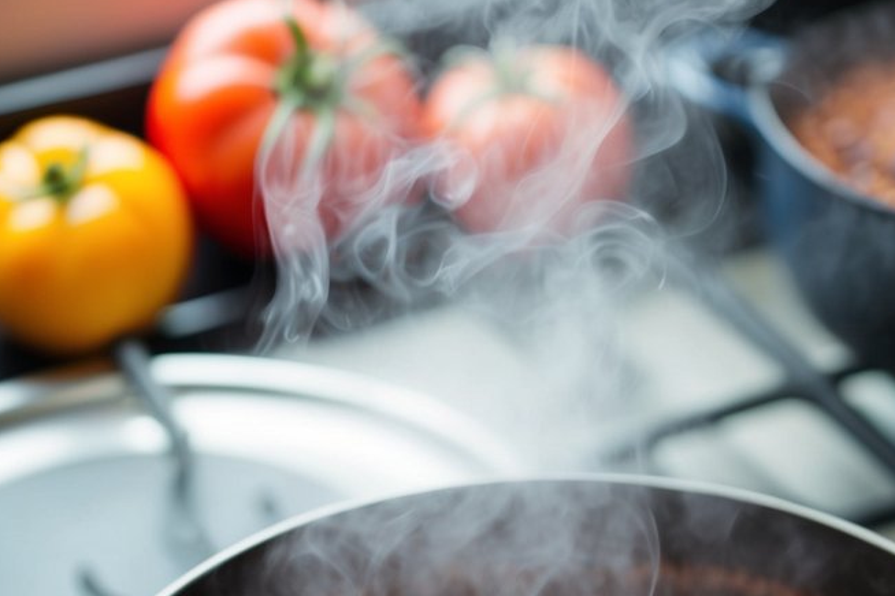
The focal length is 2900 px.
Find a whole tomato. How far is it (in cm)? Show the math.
Location: (283, 118)
Edge pixels: (164, 60), (413, 181)
Apparent size = √((413 − 164)² + (181 − 60)²) = 277 px
Physical size ≈ 9.8 cm
Distance = focal length × physical size / apparent size = 2900 × 9.8 / 277 = 102.6 cm
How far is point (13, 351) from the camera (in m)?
1.013
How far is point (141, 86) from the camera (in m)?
1.072
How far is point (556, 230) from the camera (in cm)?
104.3
